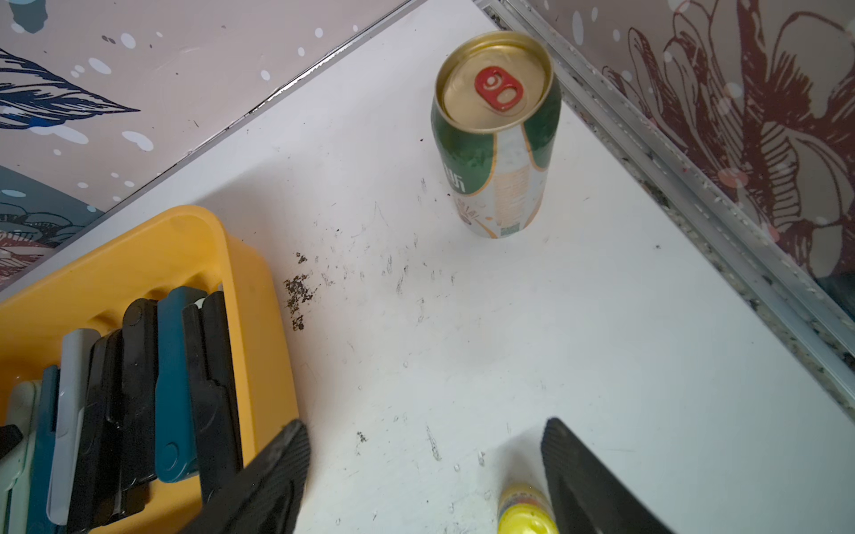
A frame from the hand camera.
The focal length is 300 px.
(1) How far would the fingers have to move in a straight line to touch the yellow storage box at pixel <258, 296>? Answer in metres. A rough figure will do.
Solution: 0.18 metres
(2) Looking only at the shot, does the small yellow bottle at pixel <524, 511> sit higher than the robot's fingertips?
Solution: no
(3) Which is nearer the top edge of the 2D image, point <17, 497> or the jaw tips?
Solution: the jaw tips
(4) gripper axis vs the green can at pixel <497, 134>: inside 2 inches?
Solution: no
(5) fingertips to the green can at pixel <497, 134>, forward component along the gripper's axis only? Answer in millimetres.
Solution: 81 millimetres
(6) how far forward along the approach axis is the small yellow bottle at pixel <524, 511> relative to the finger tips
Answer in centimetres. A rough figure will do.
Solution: 3 centimetres
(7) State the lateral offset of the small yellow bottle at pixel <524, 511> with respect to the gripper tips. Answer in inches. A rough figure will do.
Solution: 2 inches to the right
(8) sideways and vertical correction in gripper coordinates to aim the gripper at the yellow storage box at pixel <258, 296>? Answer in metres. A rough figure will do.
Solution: 0.13 metres to the left, 0.03 metres down
